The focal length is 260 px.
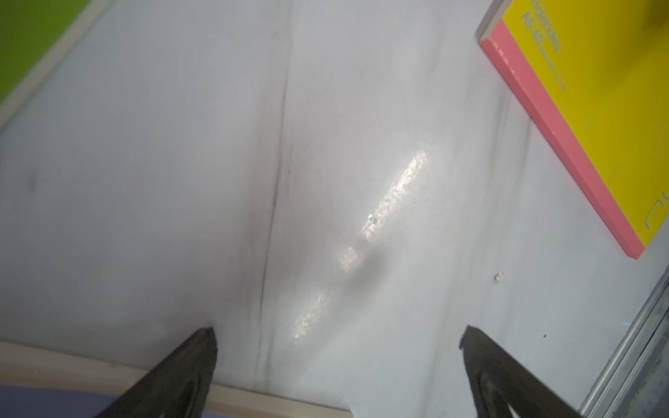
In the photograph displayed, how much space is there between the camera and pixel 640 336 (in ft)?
0.746

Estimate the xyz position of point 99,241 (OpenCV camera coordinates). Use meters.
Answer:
(-0.072, 0.009, 0.081)

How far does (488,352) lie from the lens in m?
0.081

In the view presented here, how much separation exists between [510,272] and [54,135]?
20.2cm

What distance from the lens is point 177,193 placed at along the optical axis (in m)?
0.085

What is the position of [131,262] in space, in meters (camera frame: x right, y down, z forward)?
(-0.066, 0.016, 0.085)

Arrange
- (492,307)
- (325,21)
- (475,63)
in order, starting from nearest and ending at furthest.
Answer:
1. (325,21)
2. (475,63)
3. (492,307)

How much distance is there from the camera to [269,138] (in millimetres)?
90

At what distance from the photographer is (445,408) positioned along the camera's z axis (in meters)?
0.154

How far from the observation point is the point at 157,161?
0.267 feet

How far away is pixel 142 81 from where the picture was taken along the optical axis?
76 mm

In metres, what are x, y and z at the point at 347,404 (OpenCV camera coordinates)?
(0.006, 0.089, 0.128)

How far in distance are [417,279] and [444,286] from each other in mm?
18

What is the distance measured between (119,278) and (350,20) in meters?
0.113

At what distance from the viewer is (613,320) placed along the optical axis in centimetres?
20.2

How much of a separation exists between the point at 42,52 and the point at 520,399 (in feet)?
0.494

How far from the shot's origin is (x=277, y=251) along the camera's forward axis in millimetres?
100

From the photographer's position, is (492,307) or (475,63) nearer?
(475,63)

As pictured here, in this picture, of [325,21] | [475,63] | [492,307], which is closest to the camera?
[325,21]

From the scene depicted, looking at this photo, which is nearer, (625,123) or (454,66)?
(454,66)

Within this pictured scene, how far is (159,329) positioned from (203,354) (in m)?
0.018

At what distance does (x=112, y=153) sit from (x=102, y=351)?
0.202ft

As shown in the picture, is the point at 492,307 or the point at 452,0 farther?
the point at 492,307
